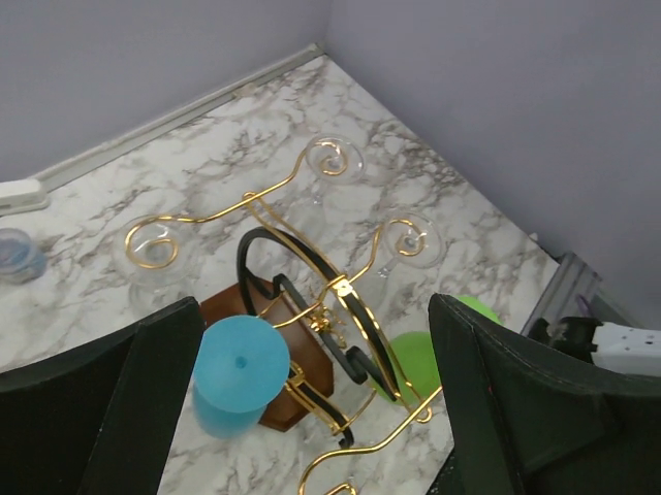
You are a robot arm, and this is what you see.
Can you tell if the surface at x=37, y=74 is closer to the camera than the surface at x=347, y=21?
yes
depth check: the surface at x=502, y=284 vs the surface at x=75, y=453, which is farther
surface at x=502, y=284
Give the depth of the surface at x=626, y=85 relative to the camera. Give it in centimetres. Just the number.
63.4
So how far away from us is the surface at x=38, y=94 in this picture, in centimetres? Just the number.
52.3
the depth at the surface at x=148, y=130, in centimetres? Just the number.
70.1
What's the 3D distance the surface at x=347, y=21 to the surface at x=502, y=284, in centimetres? Just the number.
65.9
Could you tell me how far apart the surface at x=626, y=85 and the surface at x=37, y=74 really are, in centimetres? Just the number.
84.7
